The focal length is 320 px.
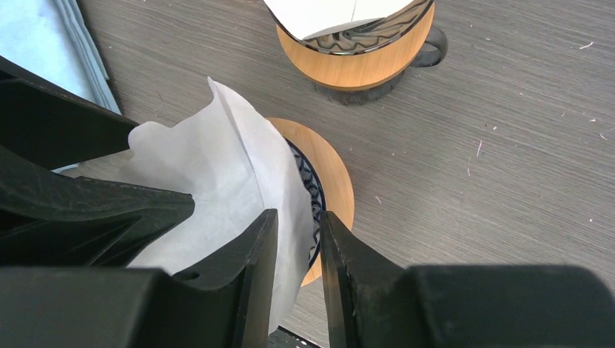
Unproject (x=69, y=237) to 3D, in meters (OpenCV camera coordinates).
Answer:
(-0.081, 0.021, 0.106)

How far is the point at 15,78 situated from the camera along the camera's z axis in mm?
120

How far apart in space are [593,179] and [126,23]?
0.548 meters

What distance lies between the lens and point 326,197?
212 mm

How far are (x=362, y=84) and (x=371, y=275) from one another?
19.3cm

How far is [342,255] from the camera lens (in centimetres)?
9.0

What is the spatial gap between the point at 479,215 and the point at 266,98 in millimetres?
261

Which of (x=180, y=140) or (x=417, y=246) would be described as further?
(x=417, y=246)

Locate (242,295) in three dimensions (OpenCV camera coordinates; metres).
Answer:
(-0.014, 0.026, 0.068)

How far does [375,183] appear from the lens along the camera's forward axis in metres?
0.344

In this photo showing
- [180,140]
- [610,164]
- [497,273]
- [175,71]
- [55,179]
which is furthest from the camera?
[175,71]

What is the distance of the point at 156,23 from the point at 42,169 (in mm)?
371

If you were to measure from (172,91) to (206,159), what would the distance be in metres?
0.277

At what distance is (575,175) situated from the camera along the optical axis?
31.3 cm

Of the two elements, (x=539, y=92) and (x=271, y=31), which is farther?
(x=271, y=31)

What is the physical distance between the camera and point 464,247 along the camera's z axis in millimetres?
329

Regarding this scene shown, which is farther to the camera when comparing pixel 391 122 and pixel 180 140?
pixel 391 122

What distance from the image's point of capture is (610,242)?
30.7 centimetres

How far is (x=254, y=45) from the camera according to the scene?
1.212 ft

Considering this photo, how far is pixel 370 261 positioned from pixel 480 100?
0.307 m

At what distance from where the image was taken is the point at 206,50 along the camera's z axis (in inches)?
14.94

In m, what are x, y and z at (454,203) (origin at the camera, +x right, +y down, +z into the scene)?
(0.152, 0.031, 0.331)

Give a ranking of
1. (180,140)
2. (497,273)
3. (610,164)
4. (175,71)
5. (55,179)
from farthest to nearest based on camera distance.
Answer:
(175,71)
(610,164)
(180,140)
(55,179)
(497,273)
